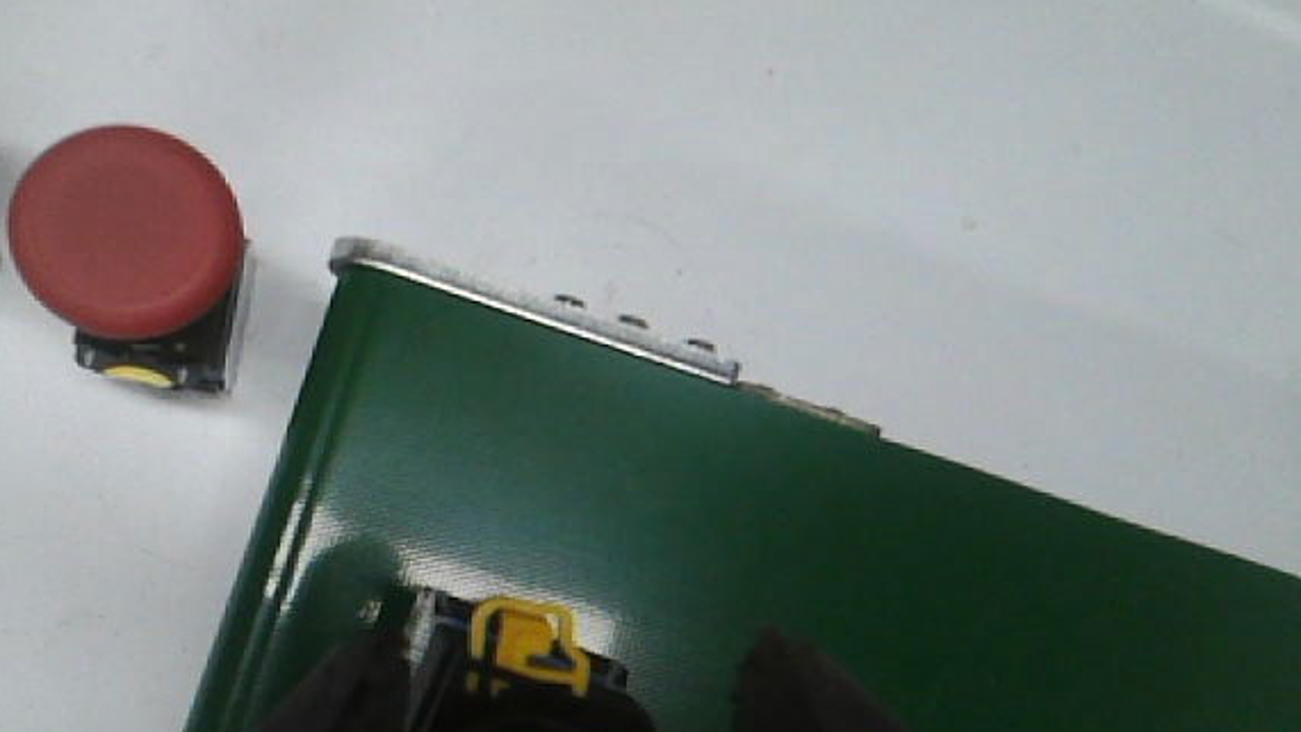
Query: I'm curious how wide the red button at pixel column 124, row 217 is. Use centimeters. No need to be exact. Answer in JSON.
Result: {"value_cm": 4}
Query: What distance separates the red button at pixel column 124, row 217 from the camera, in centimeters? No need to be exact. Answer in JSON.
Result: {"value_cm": 20}
